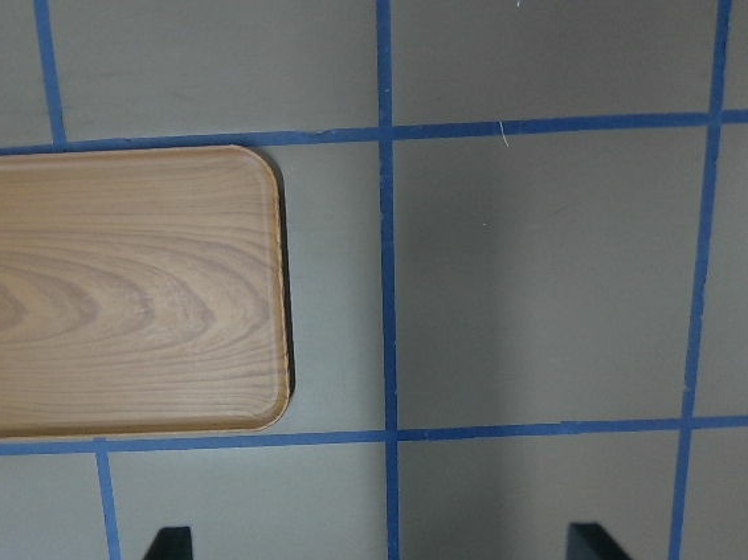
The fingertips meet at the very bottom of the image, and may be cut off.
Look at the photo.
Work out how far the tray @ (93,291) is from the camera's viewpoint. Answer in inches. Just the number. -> 18.8
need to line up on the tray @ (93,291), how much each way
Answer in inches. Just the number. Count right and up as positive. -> (-7.7, 1.8)
